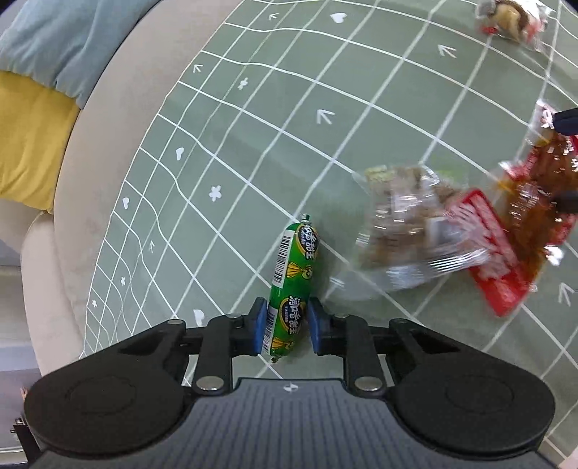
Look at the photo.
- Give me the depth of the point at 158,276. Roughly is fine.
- 248 millimeters
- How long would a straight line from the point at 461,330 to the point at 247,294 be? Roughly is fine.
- 145 millimeters
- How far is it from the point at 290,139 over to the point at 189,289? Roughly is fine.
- 151 millimeters
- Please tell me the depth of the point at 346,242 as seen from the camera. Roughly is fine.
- 159 millimeters
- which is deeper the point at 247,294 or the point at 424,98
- The point at 247,294
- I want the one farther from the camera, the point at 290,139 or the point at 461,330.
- The point at 290,139
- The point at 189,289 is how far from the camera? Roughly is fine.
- 223 millimeters
